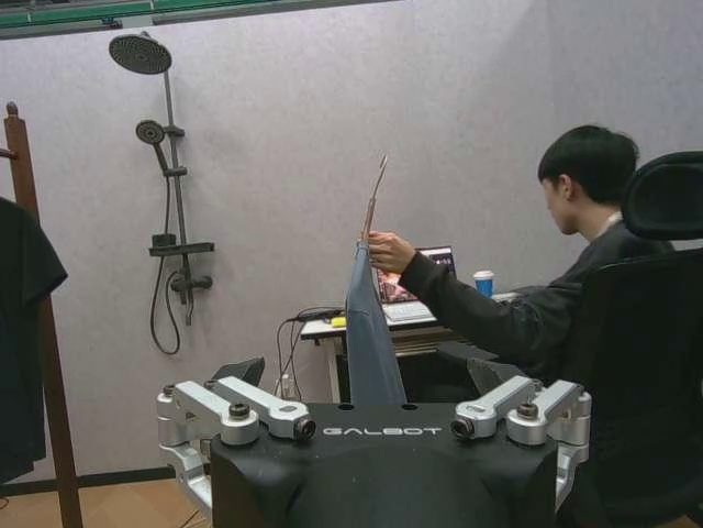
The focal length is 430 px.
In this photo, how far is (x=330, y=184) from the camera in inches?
80.96

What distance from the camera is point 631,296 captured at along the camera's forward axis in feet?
2.423

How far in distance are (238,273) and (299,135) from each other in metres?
0.718

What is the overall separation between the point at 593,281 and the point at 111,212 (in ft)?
6.777

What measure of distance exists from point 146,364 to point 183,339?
0.730 ft

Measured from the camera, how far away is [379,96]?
2043mm

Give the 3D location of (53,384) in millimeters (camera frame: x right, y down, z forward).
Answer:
(-855, 342, 1245)

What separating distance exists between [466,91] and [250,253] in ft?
4.222

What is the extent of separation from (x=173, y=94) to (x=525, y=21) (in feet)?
5.634

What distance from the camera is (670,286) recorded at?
0.737 meters

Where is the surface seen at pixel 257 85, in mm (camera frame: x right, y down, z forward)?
(-423, -866, 2040)

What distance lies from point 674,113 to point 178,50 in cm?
203.5

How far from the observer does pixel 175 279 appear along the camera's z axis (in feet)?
6.688

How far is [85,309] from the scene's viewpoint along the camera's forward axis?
2072 mm

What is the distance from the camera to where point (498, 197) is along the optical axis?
2.059 metres

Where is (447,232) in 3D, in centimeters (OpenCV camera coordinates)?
(48.6, -16.6, 206.5)

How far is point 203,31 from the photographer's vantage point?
2031 mm

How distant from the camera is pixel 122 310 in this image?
207.2cm
